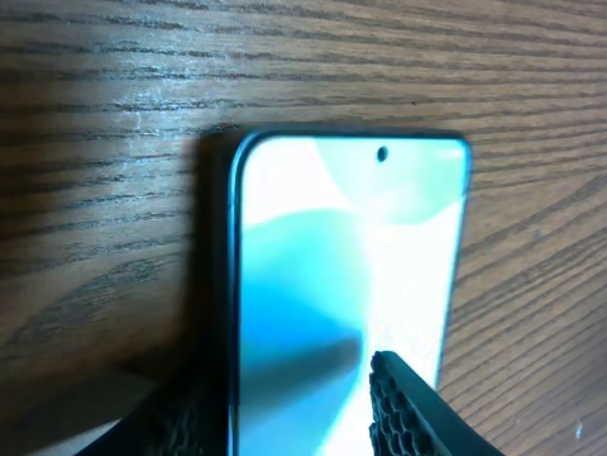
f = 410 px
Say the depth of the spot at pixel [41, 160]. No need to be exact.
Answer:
7 centimeters
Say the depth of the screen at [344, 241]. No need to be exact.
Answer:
10 centimeters
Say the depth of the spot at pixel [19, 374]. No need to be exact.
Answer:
7 centimeters
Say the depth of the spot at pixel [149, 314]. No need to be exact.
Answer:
9 centimeters
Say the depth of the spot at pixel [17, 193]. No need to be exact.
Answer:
7 centimeters
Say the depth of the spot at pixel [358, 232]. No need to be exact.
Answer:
10 centimeters
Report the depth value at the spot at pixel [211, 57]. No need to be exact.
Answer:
8 centimeters
